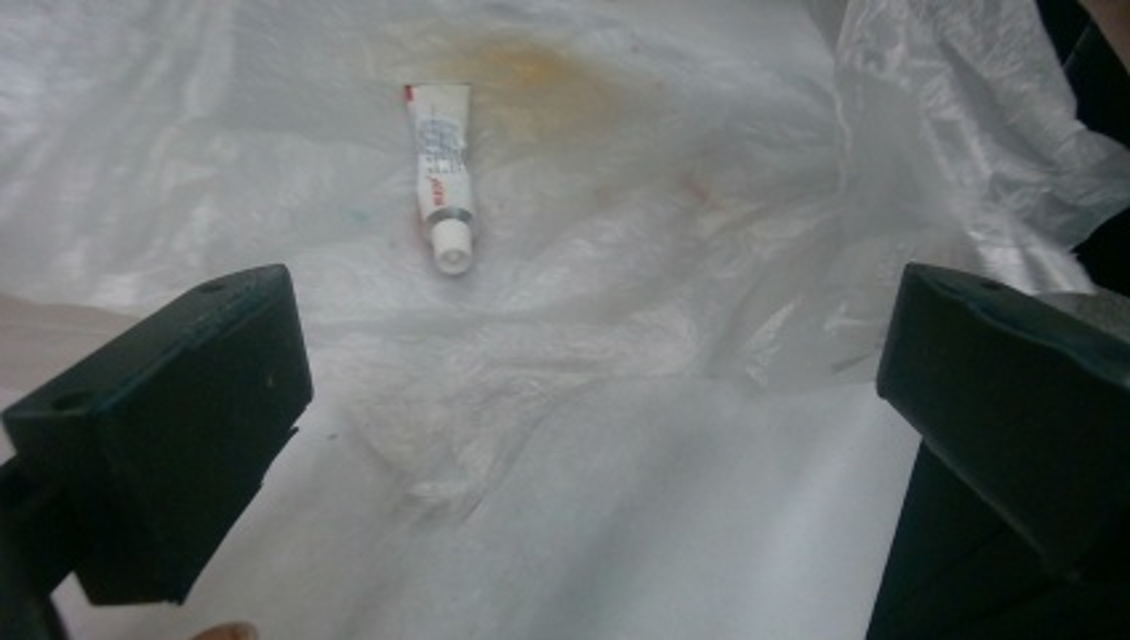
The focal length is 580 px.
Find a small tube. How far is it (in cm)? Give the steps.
Pixel: (443, 174)
Opposite edges: (416, 180), (469, 179)
Span in the image = √((469 - 416)² + (180 - 179)²) = 53 px
Real span ≈ 2.2 cm
Depth = focal length × real span / span in the image = 580 × 2.2 / 53 = 24.1 cm
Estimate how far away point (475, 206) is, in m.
0.246
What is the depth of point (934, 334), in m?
0.074
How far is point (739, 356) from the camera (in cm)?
21.2
